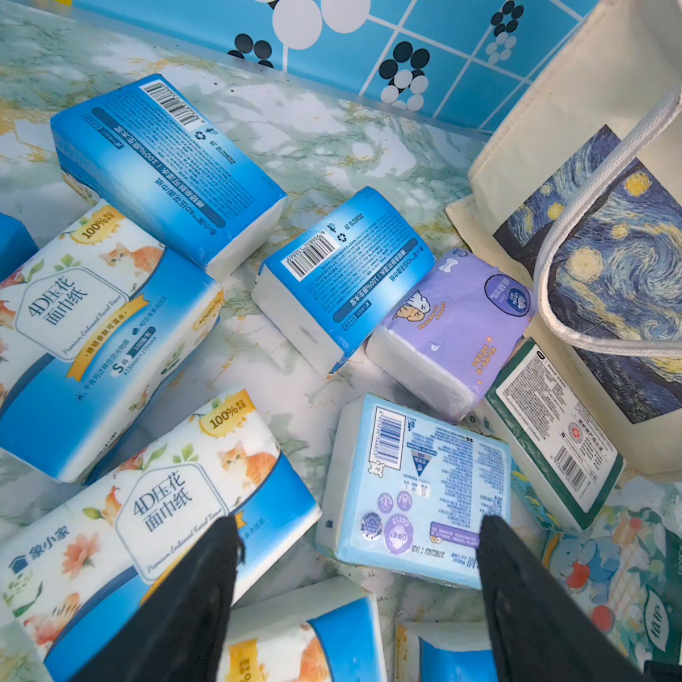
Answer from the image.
Input: Are both of these false from the camera's view: 'the pale blue pack seen at <426, 485> is left of the gripper' and 'the gripper is right of the pale blue pack seen at <426, 485>'?
Output: yes
Input: Where should a robot be, right or left of the floral pack seen at <153, 520>, to push it away from the side edge of the picture it's nearest?
Output: left
Input: If the pale blue pack seen at <426, 485> started tipping sideways toward the floral pack seen at <153, 520>, which side of the pale blue pack seen at <426, 485>, right or left as the camera sees it, would need a brace?
Output: left
